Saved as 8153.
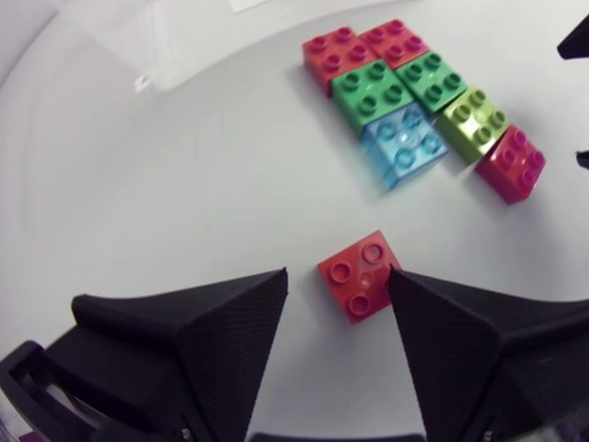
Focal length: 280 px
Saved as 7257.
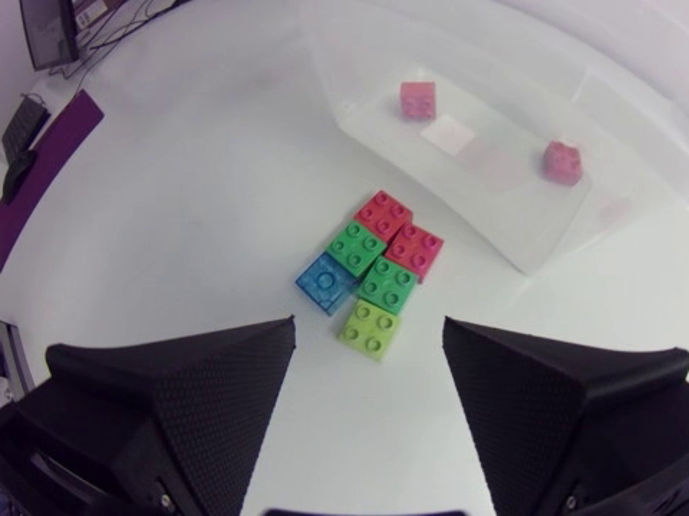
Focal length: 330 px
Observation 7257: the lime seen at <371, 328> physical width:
3.1 centimeters.
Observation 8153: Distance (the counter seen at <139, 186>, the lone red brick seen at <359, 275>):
14.2 centimeters.
